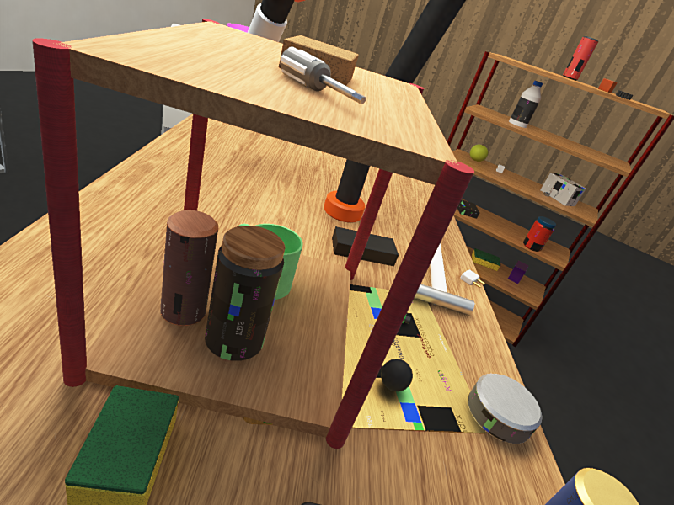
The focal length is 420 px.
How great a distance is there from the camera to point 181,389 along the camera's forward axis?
435 mm

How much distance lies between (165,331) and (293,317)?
0.532 feet

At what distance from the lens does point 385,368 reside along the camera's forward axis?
0.523 metres

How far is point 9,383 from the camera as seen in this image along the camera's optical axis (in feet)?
1.344

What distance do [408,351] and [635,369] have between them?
69.88 inches

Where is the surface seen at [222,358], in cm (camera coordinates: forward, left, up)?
(47.5, 12.8, -11.9)

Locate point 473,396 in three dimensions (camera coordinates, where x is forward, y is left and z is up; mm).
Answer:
(535, -173, -182)

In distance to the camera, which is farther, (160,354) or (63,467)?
(160,354)

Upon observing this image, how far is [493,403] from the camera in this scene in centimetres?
51.4

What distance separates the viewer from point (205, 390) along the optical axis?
0.442 metres

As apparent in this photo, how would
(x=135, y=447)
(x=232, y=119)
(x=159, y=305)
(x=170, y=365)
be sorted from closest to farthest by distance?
(x=232, y=119) → (x=135, y=447) → (x=170, y=365) → (x=159, y=305)

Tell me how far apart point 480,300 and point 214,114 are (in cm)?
62.9

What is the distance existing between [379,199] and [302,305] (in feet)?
0.641

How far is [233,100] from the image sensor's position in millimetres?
279

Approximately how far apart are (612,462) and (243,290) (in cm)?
150.4

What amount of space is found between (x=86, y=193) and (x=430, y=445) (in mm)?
664

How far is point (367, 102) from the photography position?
0.386 meters

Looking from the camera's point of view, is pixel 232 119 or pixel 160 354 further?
pixel 160 354

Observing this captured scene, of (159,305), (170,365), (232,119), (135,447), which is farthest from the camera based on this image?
(159,305)

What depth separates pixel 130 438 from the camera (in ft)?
1.181

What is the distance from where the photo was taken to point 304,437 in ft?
1.472

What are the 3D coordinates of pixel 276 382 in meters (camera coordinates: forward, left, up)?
(0.475, 0.068, -0.146)
